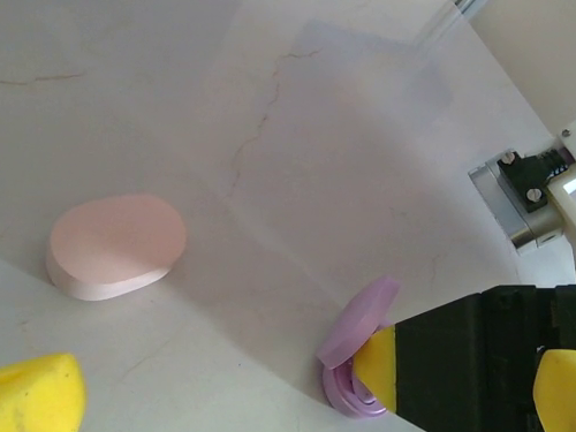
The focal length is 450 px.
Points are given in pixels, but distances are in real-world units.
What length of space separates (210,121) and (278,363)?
15.9 centimetres

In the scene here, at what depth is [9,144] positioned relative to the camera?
0.221 metres

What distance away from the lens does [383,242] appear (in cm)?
32.3

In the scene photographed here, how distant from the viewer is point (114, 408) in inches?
7.26

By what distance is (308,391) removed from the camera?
23.2 centimetres

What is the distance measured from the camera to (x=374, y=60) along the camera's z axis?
0.472 metres

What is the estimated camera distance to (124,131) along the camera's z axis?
26.0 centimetres

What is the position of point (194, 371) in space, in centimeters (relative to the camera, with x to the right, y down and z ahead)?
(-4.3, 7.1, 20.8)

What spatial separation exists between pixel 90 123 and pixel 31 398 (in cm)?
20.0

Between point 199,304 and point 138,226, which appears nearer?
point 138,226

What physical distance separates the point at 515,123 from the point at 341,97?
1.031 ft

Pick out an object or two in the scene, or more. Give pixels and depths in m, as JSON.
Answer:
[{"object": "purple case", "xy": [356, 328], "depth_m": 0.210}]

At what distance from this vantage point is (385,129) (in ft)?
1.338

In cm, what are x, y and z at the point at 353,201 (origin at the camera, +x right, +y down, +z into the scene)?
(4.8, -1.1, 33.0)

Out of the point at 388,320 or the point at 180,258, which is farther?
the point at 388,320

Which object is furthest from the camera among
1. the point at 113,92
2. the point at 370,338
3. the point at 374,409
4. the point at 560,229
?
the point at 113,92

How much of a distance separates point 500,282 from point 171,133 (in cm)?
28.6

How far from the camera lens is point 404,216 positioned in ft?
1.156
